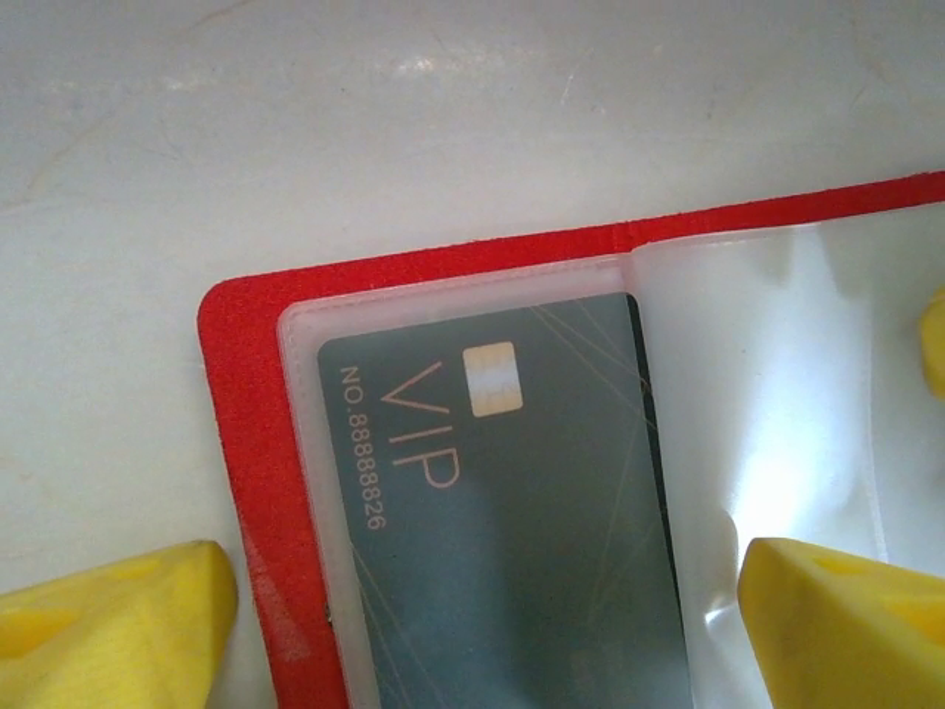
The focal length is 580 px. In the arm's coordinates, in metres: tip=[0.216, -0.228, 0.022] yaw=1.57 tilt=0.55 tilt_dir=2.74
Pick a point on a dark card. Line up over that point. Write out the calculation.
Dark card: pixel (493, 436)
Where the gripper would land: (482, 569)
Offset right in the picture ≈ 0.002 m
Offset up in the picture ≈ 0.021 m
Picture right, in the arm's axes = (cos(yaw), sin(yaw)) = (cos(1.57), sin(1.57)) = (0.001, 1.000)
Picture up, in the arm's axes = (-sin(yaw), cos(yaw)) = (-1.000, 0.001)
Move = offset right × picture right + offset up × picture up = 0.002 × (0.001, 1.000) + 0.021 × (-1.000, 0.001) = (-0.021, 0.002) m
New position = tip + move = (0.216, -0.228) + (-0.021, 0.002) = (0.195, -0.226) m
Distance to move = √((-0.021)² + 0.002²) = 0.021 m
Lined up already (within 0.02 m)? 0.021 ≥ 0.02, so no
